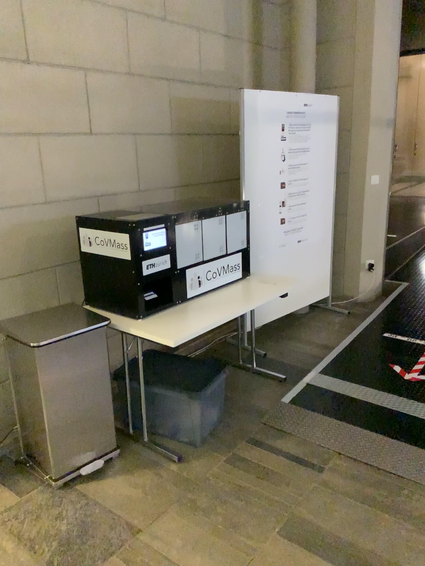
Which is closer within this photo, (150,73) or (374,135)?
(150,73)

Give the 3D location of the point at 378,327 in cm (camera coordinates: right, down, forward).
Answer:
(138, 42, 388)

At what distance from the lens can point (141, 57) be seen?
328 cm

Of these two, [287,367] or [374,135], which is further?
[374,135]

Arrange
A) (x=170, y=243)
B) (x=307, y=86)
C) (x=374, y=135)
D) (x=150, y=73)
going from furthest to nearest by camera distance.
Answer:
(x=374, y=135)
(x=307, y=86)
(x=150, y=73)
(x=170, y=243)

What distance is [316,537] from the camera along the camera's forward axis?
1921mm

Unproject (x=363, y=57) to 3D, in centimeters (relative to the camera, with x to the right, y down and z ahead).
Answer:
(132, -192, 412)

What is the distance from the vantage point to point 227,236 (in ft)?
9.71

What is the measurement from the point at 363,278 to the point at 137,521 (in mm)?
3391

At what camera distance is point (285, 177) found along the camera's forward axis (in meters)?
3.74

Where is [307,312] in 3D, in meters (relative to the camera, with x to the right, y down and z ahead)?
(0.90, 0.33, 4.43)

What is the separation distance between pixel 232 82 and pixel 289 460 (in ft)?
10.5

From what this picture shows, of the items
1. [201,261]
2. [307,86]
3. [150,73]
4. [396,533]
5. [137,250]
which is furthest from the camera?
[307,86]

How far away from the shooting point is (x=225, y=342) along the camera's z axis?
3.79 metres

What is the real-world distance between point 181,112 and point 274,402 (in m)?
2.29

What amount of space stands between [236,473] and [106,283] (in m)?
1.18

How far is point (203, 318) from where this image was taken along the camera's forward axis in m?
2.42

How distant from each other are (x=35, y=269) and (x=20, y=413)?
839 mm

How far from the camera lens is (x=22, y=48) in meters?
2.60

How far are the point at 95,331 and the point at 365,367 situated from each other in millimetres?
1918

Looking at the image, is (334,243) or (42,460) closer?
(42,460)

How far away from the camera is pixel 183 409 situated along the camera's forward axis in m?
2.53

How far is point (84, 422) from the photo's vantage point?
93.0 inches
